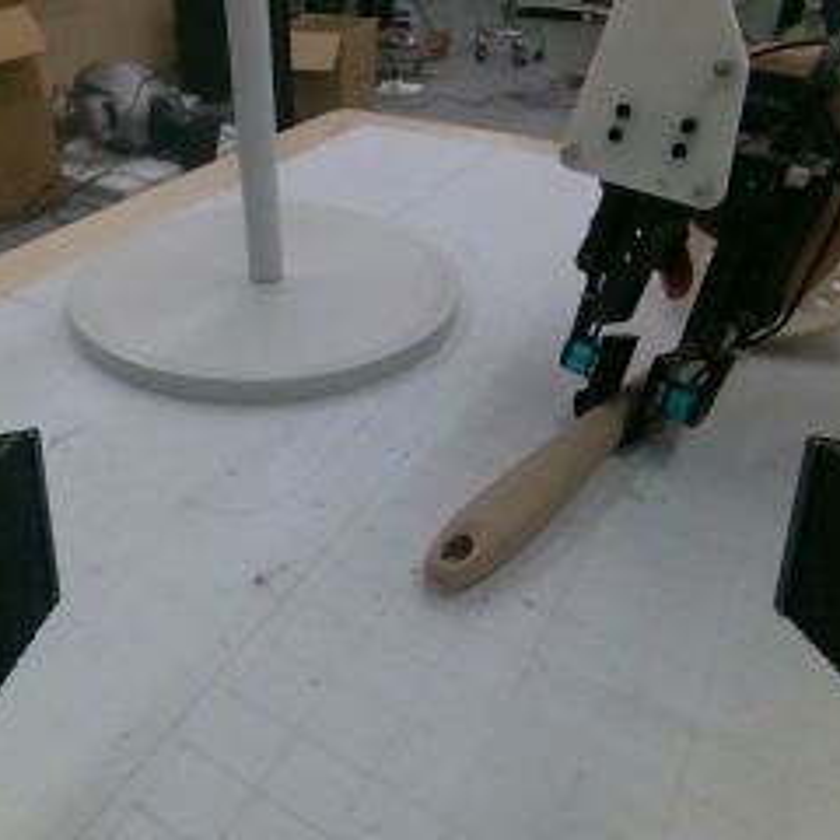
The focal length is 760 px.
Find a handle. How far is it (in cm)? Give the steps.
Location: (512, 509)
Edge pixels: (514, 465), (554, 509)
Apparent size = √((554 - 514)² + (509 - 465)²) = 59 px
Real size ≈ 2.1 cm
Distance = focal length · real size / apparent size = 760 · 2.1 / 59 = 27.1 cm
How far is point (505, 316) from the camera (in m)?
0.413
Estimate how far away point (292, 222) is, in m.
0.488
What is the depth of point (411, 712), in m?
0.219
